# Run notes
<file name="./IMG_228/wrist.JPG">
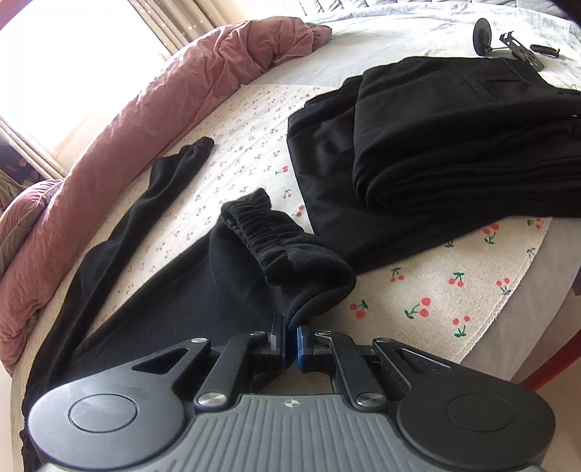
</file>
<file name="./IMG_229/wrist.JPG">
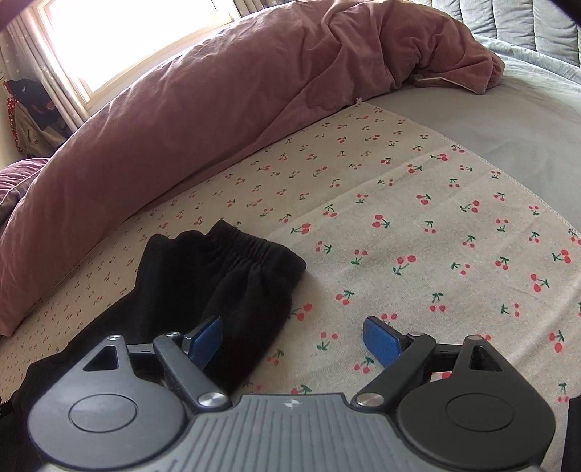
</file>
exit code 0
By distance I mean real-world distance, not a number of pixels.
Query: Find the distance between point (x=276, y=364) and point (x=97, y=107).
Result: approx. 2.492 meters
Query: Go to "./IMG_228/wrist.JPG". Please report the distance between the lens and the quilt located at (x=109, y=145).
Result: approx. 0.548 meters
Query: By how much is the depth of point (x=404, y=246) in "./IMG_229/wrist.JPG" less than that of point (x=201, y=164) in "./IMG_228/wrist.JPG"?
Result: 0.230 meters
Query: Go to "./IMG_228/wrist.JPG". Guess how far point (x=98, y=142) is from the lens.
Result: approx. 0.546 meters
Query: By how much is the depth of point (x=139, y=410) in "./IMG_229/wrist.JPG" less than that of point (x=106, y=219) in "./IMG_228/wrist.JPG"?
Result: 0.539 meters
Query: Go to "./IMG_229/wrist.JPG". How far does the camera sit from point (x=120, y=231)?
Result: approx. 0.355 meters
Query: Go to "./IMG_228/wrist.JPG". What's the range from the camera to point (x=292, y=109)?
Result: approx. 0.366 meters
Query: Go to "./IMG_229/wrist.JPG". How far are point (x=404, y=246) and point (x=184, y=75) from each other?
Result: approx. 0.357 meters
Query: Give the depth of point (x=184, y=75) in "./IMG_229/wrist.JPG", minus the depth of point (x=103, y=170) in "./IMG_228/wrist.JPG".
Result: -0.259 meters
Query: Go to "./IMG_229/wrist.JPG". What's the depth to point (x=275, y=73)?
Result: approx. 0.320 meters
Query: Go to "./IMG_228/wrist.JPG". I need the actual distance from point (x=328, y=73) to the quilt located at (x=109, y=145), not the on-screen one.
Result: approx. 0.571 meters
